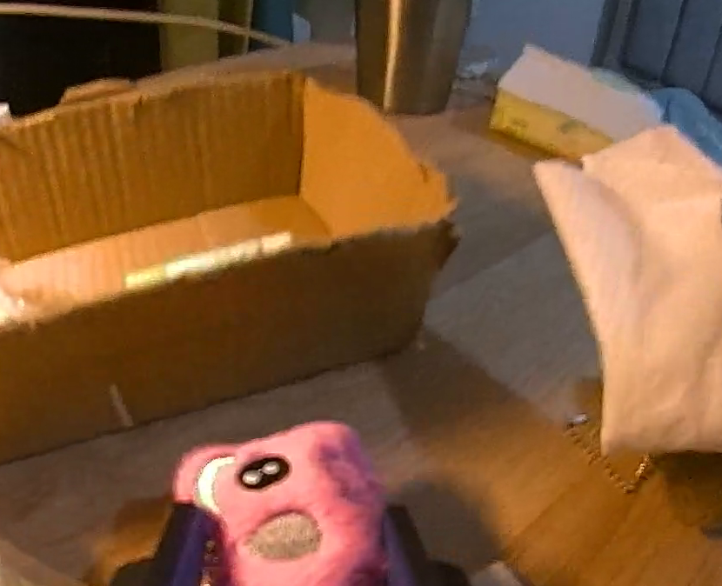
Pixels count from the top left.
From where this photo was taken, how far away is the point at x=449, y=177? Roughly is fine.
Around 32 cm.

Depth of the point at x=415, y=231 from the viewer? Roughly is fine.
It's about 15 cm away.

Estimate depth: the point at x=368, y=113. Roughly is fine.
It's 20 cm away.

Could you estimate how far the point at x=229, y=489 is from the camera? Roughly is fine.
Roughly 11 cm from the viewpoint.

From where this photo was taken, how far away is the point at x=79, y=191? Roughly is fine.
Looks like 21 cm.

Estimate the distance that separates the point at x=29, y=542 and the point at x=368, y=113. Roughly is fine.
roughly 20 cm

how far away is the point at x=221, y=353 from the camera in this shot
Roughly is fine.
Roughly 15 cm.

Depth to the point at x=29, y=542, please. Roughly is fine.
I'd estimate 13 cm.

